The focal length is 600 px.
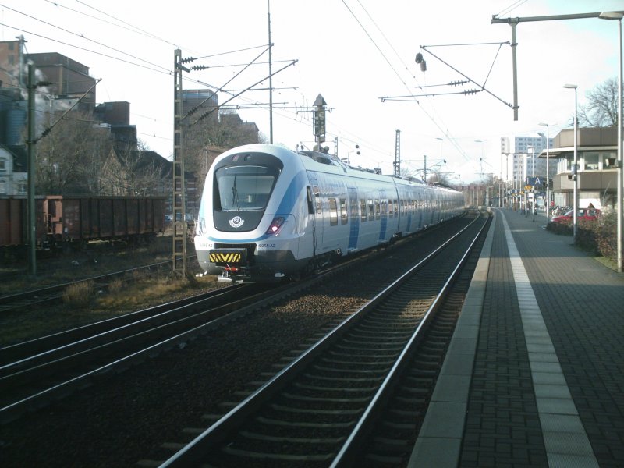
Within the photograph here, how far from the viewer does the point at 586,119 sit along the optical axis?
2432 inches

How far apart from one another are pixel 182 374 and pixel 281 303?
505 centimetres

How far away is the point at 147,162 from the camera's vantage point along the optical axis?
195ft

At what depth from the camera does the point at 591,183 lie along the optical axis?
47594 mm

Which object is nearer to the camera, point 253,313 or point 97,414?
point 97,414

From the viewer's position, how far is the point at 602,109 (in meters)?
58.4

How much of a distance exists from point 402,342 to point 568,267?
10878 mm

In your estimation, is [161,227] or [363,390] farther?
[161,227]

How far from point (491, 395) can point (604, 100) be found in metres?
59.8

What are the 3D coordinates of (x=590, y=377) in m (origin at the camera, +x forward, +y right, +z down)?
(6.71, 3.13, 1.61)

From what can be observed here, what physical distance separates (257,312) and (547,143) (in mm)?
41072

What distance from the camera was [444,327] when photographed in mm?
10078

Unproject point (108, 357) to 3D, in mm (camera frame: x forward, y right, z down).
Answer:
(8211, -2799, 1697)

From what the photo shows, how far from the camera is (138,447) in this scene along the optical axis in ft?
16.5

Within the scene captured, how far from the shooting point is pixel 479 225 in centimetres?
4822

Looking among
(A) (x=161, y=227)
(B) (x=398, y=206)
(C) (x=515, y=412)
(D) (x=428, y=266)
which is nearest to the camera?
(C) (x=515, y=412)

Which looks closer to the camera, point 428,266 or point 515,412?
point 515,412

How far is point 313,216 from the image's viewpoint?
1403cm

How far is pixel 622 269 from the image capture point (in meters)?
16.5

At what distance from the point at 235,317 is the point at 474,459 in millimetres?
6401

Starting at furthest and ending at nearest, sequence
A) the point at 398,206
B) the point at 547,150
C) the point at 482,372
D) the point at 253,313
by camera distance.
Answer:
1. the point at 547,150
2. the point at 398,206
3. the point at 253,313
4. the point at 482,372

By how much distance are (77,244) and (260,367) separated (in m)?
21.0

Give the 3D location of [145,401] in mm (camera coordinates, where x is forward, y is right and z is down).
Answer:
(6285, -1749, 1757)
